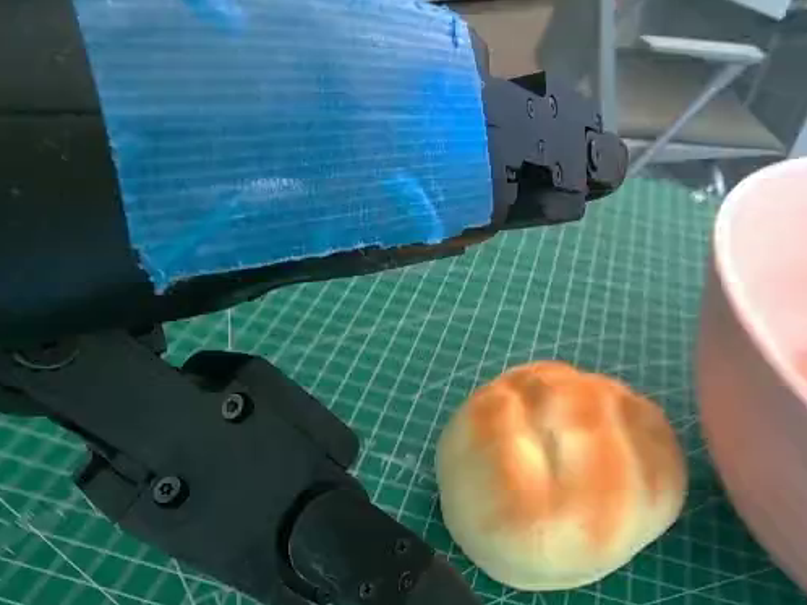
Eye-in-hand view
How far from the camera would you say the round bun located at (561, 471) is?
17.6 cm
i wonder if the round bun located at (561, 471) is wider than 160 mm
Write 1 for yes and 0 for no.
0
